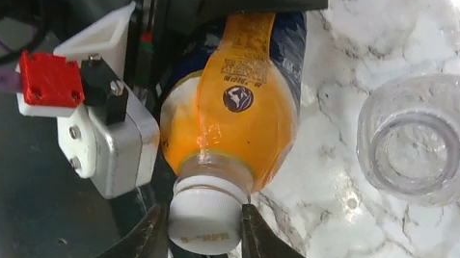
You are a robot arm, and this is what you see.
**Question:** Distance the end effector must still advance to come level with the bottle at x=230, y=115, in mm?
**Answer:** 38 millimetres along the approach axis.

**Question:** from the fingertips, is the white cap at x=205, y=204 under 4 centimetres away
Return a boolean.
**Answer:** true

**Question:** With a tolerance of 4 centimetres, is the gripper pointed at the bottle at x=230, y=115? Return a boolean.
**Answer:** true

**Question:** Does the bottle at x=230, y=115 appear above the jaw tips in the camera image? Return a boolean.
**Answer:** True.

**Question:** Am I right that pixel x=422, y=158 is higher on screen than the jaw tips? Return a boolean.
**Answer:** True.

